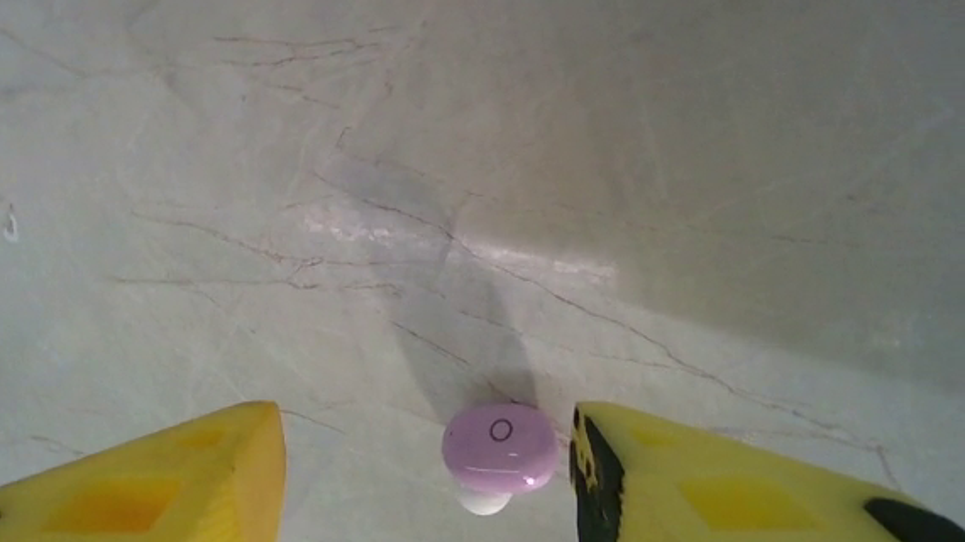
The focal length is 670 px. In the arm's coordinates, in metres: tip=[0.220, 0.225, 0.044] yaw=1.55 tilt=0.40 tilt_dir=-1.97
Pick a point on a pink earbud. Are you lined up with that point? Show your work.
Pink earbud: at (500, 441)
Going straight down, the gripper lands at: (493, 321)
Gap right in the picture ≈ 0.004 m
Gap up in the picture ≈ -0.020 m
Picture right, in the arm's axes = (cos(yaw), sin(yaw)) = (cos(1.55), sin(1.55)) = (0.021, 1.000)
Picture up, in the arm's axes = (-sin(yaw), cos(yaw)) = (-1.000, 0.021)
Move = gap right * picture right + gap up * picture up = 0.004 * (0.021, 1.000) + (-0.020) * (-1.000, 0.021) = (0.020, 0.004) m
Target = tip + move = (0.220, 0.225) + (0.020, 0.004) = (0.240, 0.229) m
Distance to move = sqrt(0.020^2 + 0.004^2) = 0.02040 m
Lined up (within 0.02 m)? 0.02040 >= 0.02, so no
